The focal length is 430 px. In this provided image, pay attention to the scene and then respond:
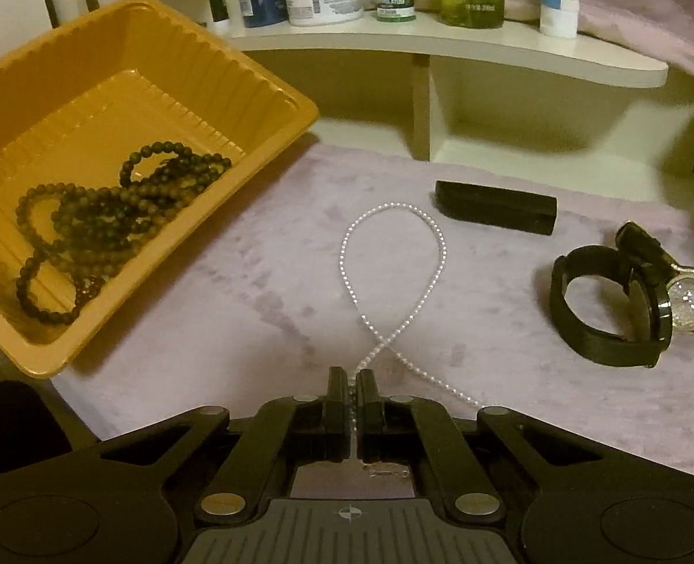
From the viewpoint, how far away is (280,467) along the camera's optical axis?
7.0cm

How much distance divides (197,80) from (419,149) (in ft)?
0.632

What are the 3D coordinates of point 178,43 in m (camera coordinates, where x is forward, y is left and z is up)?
(0.302, 0.141, 0.199)

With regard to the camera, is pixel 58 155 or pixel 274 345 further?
pixel 58 155

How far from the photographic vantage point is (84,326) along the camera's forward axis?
0.174 metres

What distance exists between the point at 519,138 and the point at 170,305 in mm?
299

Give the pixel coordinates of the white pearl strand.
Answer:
(391, 274)

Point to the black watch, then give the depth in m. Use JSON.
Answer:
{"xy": [634, 297], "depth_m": 0.177}

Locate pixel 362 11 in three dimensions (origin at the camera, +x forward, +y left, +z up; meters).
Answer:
(0.297, -0.013, 0.216)

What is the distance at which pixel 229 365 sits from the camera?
0.197 metres

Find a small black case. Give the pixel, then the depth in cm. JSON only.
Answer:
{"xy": [495, 207], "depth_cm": 24.2}

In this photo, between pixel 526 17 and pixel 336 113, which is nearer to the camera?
pixel 526 17

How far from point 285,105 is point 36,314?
0.758 ft

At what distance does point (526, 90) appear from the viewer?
1.039 feet

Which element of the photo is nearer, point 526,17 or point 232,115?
point 526,17

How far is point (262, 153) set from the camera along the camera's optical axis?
0.268 meters

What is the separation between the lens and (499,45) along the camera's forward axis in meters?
0.225

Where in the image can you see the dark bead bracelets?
[113, 216]

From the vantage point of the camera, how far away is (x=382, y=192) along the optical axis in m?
0.281

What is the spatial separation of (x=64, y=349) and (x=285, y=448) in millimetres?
147

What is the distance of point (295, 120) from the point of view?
0.973 feet
